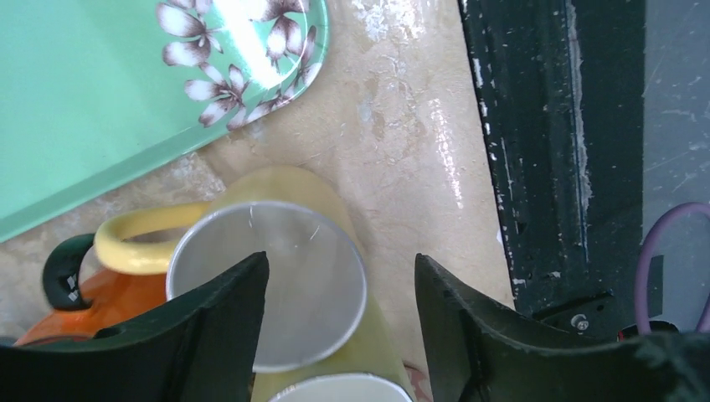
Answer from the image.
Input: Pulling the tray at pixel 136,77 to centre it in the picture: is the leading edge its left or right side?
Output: right
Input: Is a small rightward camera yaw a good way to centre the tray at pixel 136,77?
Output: no
